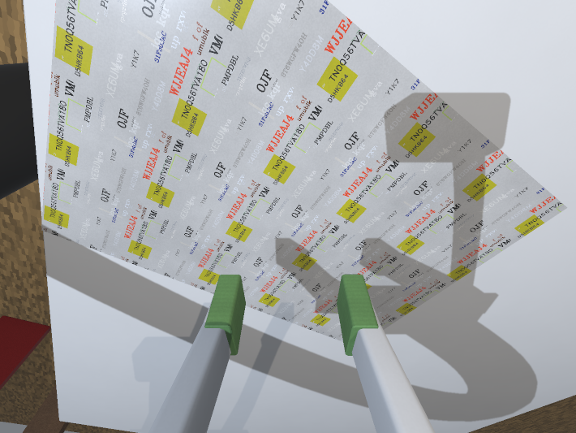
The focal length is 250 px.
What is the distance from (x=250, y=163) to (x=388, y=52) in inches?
3.52

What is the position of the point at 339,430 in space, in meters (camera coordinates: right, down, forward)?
(0.087, 0.360, 0.420)

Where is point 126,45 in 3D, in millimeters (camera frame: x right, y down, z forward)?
(-75, -80, 117)

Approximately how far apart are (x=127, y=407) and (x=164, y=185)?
40.5cm

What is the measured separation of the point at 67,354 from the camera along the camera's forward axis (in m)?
0.285

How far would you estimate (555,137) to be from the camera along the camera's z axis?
139 mm

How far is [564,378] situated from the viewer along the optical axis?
0.303m

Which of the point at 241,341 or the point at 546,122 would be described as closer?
the point at 546,122

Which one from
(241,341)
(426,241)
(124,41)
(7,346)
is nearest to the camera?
(124,41)

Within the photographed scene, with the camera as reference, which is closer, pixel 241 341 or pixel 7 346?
pixel 241 341

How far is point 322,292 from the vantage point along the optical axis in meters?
0.217

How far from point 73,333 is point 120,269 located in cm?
12.9

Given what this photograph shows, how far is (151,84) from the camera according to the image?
0.416 ft

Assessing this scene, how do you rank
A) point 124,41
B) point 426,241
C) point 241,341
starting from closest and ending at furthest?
point 124,41 → point 426,241 → point 241,341

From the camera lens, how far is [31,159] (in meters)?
0.199

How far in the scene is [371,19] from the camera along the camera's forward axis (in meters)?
0.111

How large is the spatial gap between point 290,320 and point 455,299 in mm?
150

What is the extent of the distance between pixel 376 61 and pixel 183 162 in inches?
4.58

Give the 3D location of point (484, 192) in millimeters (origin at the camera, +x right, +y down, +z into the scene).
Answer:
(126, -15, 159)

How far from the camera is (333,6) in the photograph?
108 millimetres

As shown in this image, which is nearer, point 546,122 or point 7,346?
point 546,122

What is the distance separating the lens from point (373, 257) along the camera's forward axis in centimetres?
19.2

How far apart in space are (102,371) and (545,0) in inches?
19.07
